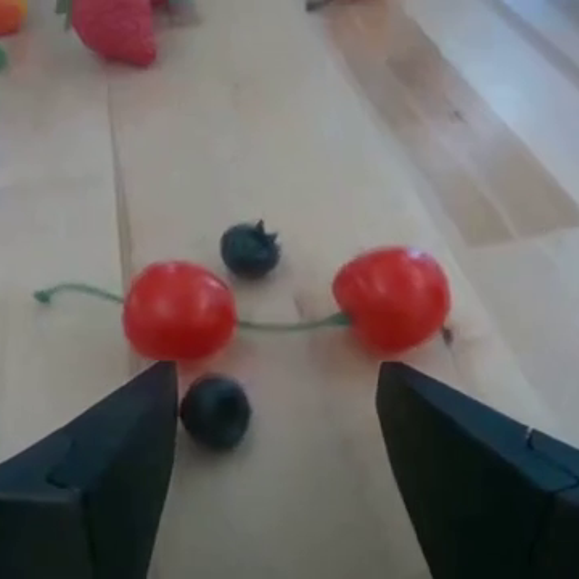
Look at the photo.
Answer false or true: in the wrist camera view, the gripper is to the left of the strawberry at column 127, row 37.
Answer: False
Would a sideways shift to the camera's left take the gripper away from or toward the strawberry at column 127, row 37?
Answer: Toward
